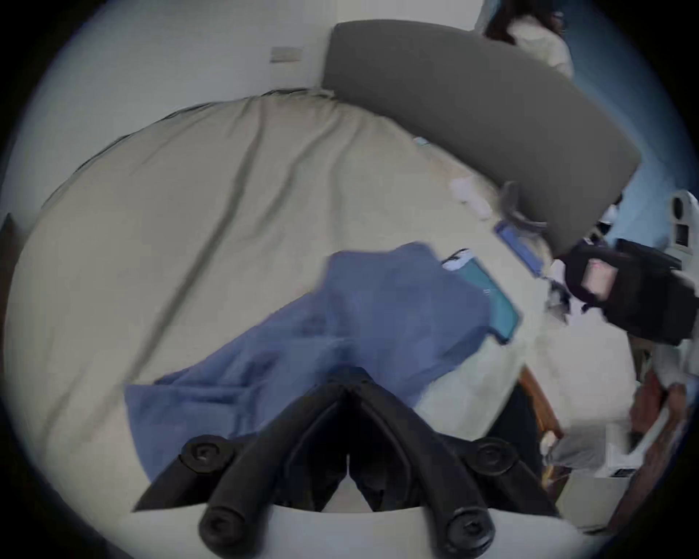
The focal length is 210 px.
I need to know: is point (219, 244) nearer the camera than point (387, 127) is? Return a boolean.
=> true
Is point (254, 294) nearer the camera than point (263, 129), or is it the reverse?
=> point (254, 294)
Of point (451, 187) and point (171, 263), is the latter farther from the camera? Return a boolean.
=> false
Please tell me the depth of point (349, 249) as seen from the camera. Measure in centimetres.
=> 24.4
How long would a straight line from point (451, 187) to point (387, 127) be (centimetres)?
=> 32.5
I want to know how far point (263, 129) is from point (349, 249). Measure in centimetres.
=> 39.9
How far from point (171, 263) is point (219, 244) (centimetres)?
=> 6.3
